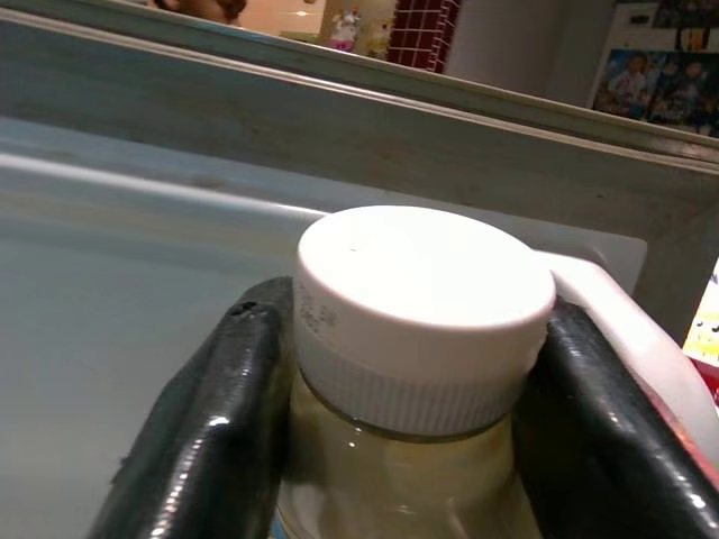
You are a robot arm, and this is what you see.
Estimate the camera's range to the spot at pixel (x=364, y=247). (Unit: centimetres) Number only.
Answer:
7.0
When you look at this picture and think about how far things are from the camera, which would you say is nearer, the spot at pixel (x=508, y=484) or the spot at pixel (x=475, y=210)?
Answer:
spot at pixel (x=508, y=484)
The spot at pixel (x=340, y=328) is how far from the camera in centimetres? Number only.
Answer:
5.8
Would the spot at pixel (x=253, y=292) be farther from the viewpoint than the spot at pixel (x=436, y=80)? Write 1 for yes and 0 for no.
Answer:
0
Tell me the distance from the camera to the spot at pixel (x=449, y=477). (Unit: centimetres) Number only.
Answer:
6.5
